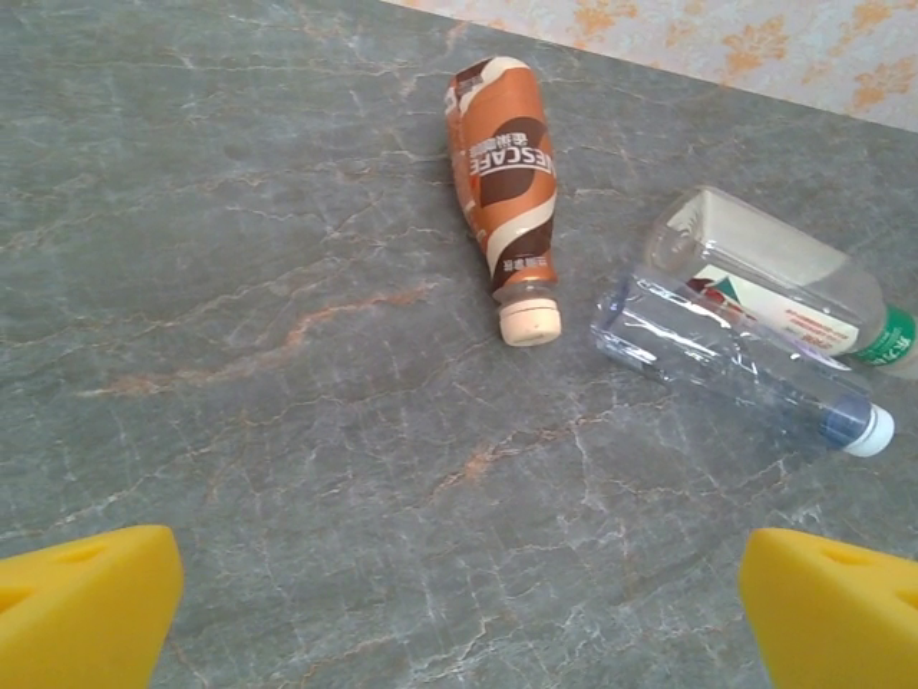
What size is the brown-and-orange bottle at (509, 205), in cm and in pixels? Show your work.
Real span ~ 16.6 cm
Endpoints: (485, 60), (532, 344)
Span in the image = sqrt((532 - 485)**2 + (344 - 60)**2) = 288 px
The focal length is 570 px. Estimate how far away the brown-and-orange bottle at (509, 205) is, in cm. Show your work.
Depth = focal length * real span / span in the image = 570 * 16.6 / 288 = 32.9 cm
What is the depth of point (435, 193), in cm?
35.2
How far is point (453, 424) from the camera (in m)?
0.293
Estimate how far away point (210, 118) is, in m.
0.327
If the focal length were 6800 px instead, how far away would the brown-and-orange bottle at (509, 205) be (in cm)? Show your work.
Depth = focal length * real span / span in the image = 6800 * 16.6 / 288 = 391.9 cm
